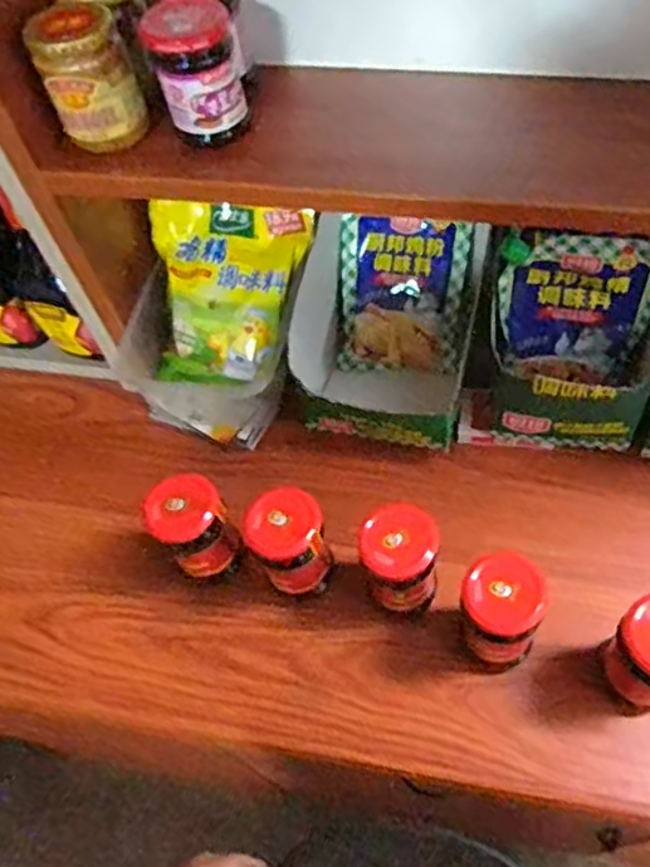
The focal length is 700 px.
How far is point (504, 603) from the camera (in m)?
0.56
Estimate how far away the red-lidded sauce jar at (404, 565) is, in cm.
60.8
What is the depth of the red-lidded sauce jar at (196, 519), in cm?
64.1
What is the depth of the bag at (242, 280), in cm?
74.1
